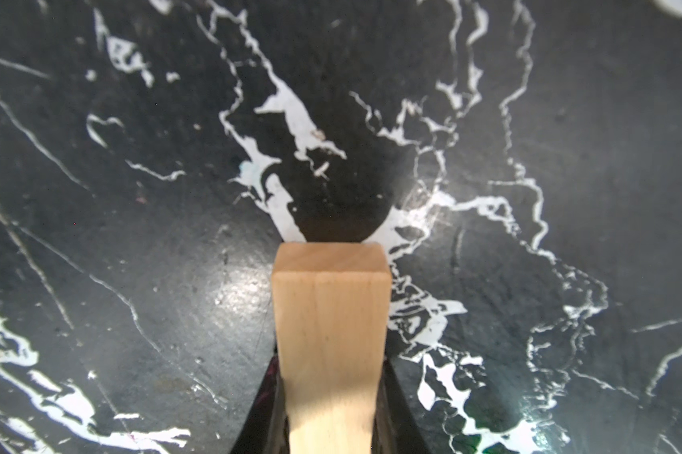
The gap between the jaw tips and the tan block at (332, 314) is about 1.6 inches.
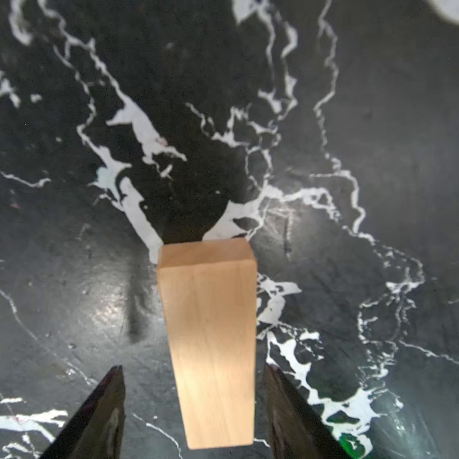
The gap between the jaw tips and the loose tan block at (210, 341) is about 0.8 inches.
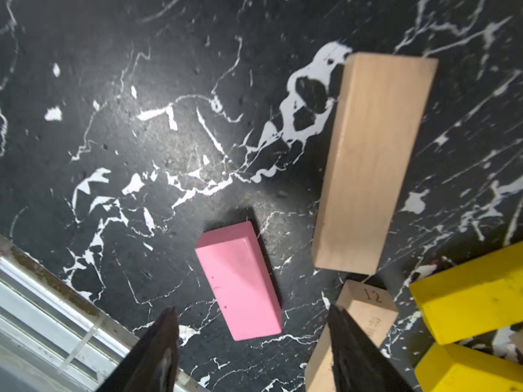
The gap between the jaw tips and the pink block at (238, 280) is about 1.3 inches.
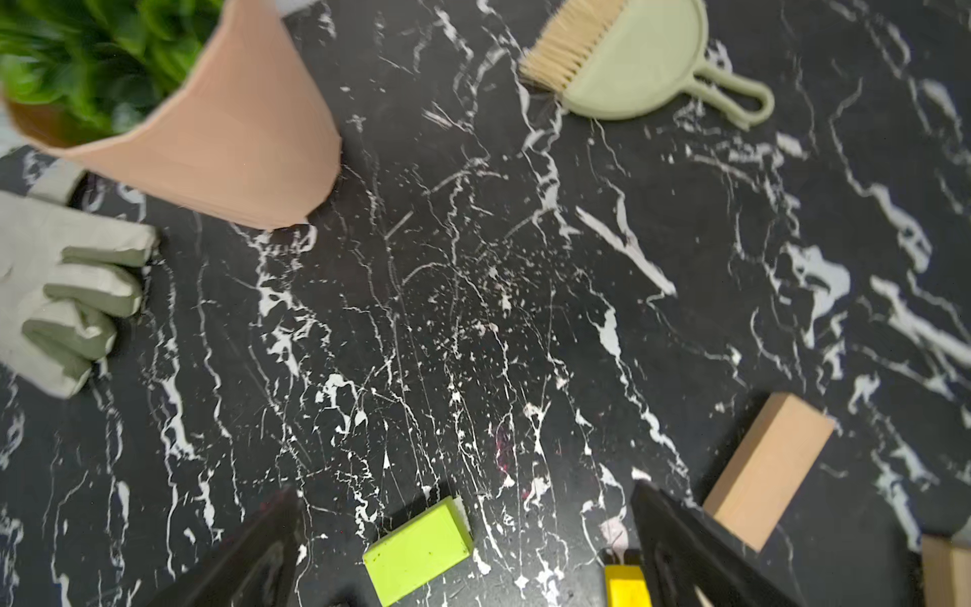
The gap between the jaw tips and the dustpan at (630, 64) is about 10.8 inches.
